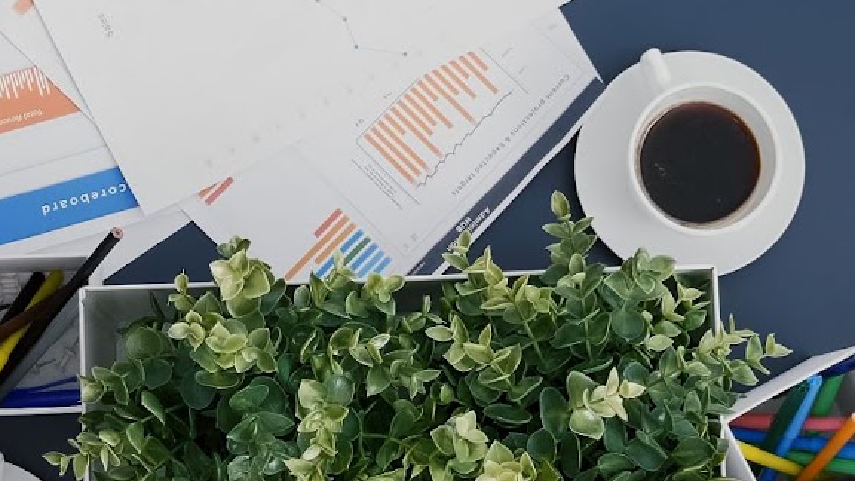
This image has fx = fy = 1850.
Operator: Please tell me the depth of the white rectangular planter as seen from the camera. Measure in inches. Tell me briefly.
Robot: Depth: 37.7 inches.
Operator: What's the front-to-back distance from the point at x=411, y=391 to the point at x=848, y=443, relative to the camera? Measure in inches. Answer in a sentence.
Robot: It's 5.0 inches deeper.
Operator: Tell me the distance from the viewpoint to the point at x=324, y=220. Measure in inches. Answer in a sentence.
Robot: The point at x=324, y=220 sits about 40.8 inches away.
